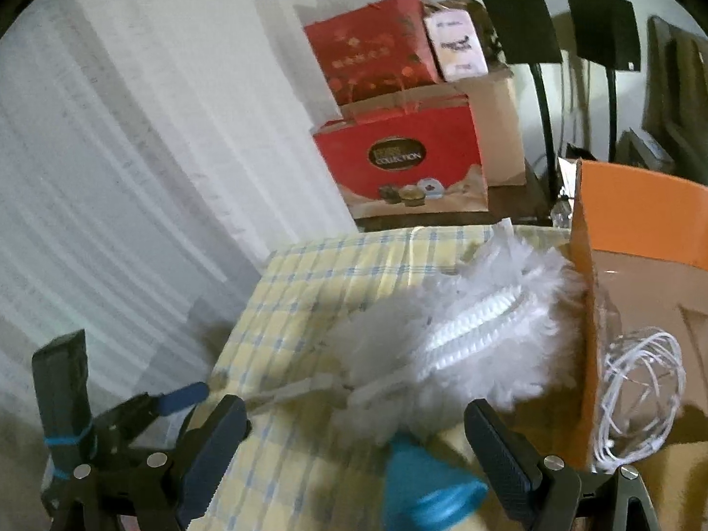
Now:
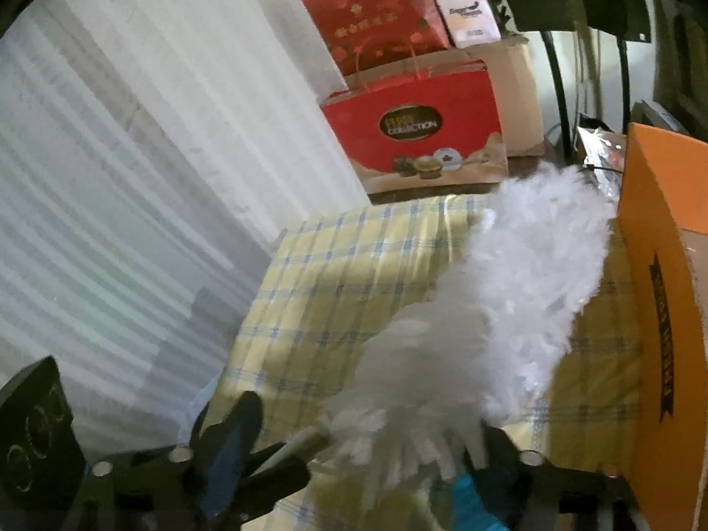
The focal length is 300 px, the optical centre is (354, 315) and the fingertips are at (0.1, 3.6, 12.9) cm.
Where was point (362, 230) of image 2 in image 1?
[339, 255]
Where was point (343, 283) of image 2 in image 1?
[319, 301]
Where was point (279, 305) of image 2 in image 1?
[264, 317]
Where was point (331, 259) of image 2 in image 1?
[311, 279]
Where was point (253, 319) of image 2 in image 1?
[241, 328]
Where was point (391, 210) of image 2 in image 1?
[365, 239]
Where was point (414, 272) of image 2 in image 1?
[378, 294]
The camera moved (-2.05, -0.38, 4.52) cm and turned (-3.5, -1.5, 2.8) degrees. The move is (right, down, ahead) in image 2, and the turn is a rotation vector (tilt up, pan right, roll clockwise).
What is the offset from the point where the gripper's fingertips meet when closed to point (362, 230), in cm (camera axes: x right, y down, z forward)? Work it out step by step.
Match in image 1: (339, 255)
Lens distortion: small
With the camera's turn undone = (339, 255) rotated by (3.5, 1.5, -2.8) degrees = (343, 236)
Shift in x = 343 - 362 = -19 px
Pixels from centre = 343 - 354 = -11 px
Depth = (focal length * move right - pixels from centre * move ahead) / shift = (300 * (-2.05) - (-11) * 4.52) / (-19) = (-615 - (-49.72)) / (-19) = -565.28 / (-19) = 29.8 cm
Right of the camera ≈ 0.8 cm
Down from the camera ≈ -8.7 cm
From the fingertips = (right, down, depth) - fingertips = (0.8, -8.7, 29.8) - (0.1, 3.6, 12.9) = (0.7, -12.3, 16.9) cm
Between the fingers? no
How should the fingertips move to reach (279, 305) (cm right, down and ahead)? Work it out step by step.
Match in image 1: (264, 317)
Lens distortion: small
With the camera's turn undone = (264, 317) rotated by (3.5, 1.5, -2.8) degrees = (272, 303)
Shift in x = 272 - 279 = -7 px, too small to triangulate
Depth ≈ 29.7 cm
Right of the camera ≈ -7.6 cm
Down from the camera ≈ -1.0 cm
From the fingertips = (right, down, depth) - fingertips = (-7.6, -1.0, 29.7) - (0.1, 3.6, 12.9) = (-7.7, -4.6, 16.8) cm
Between the fingers? no
